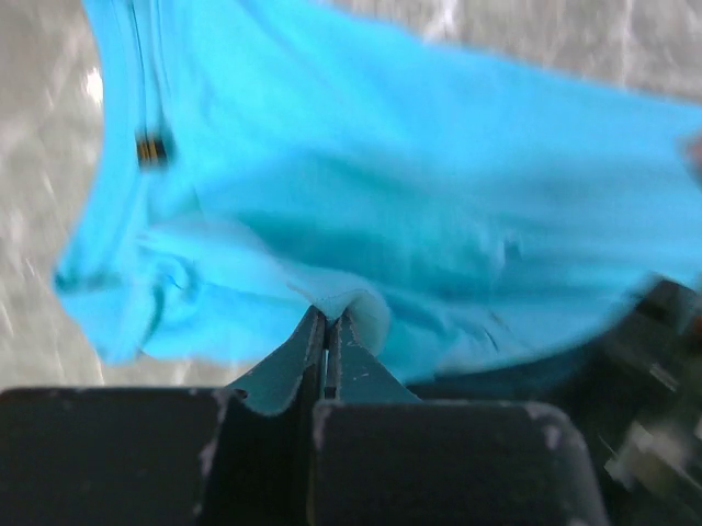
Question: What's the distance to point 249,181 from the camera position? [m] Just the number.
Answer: 0.240

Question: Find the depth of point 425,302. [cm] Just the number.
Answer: 25.7

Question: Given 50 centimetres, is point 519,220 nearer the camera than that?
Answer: yes

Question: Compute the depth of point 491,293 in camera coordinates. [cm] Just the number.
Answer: 27.7

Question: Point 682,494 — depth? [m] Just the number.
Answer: 0.087

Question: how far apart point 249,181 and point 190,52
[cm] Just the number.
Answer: 7.3

